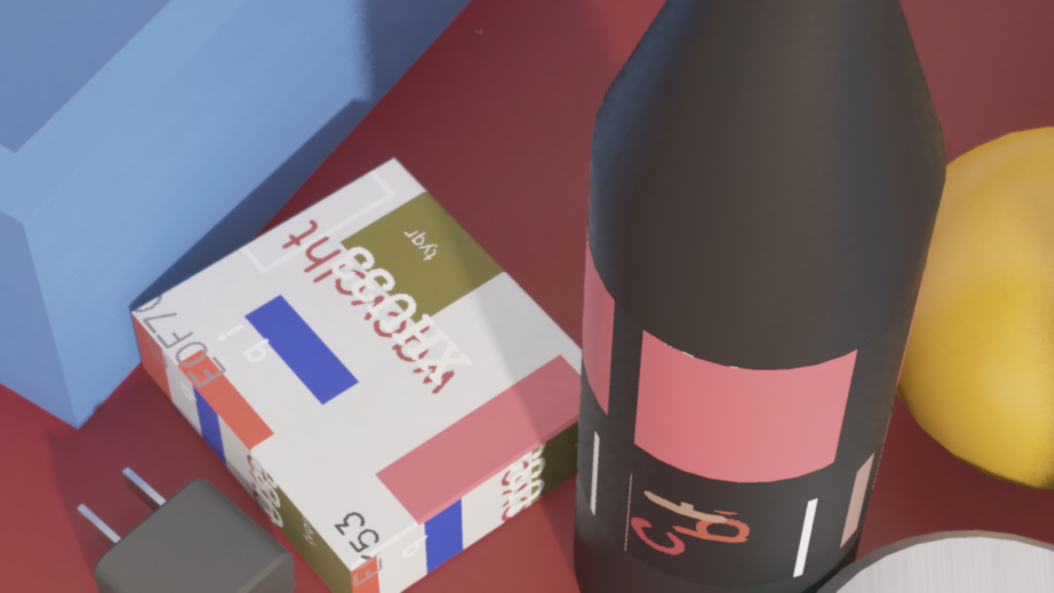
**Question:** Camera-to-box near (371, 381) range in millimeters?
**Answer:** 508 mm

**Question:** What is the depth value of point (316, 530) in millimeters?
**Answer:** 487 mm

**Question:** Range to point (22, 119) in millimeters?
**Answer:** 577 mm

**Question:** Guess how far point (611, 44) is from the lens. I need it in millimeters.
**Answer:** 597 mm

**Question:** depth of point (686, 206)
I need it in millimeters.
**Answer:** 377 mm

